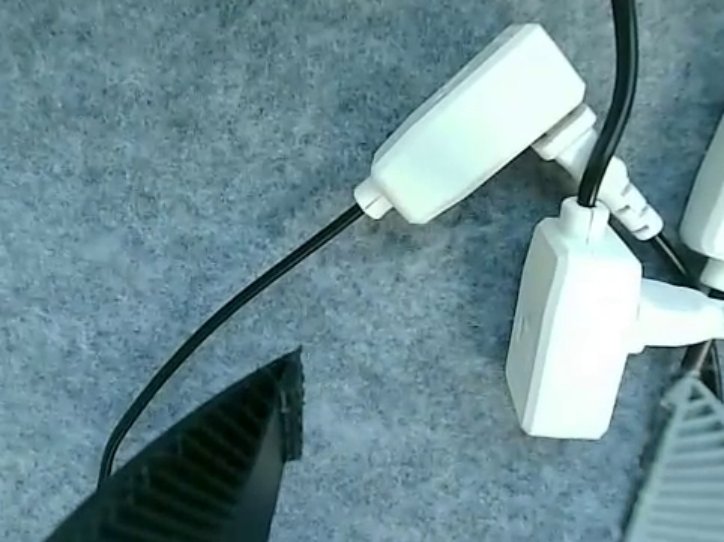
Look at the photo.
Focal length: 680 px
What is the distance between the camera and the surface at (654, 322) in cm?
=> About 16.3 cm.
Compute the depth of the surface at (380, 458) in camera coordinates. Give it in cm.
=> About 21.0 cm.
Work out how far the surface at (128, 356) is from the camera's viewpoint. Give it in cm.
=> About 21.1 cm.
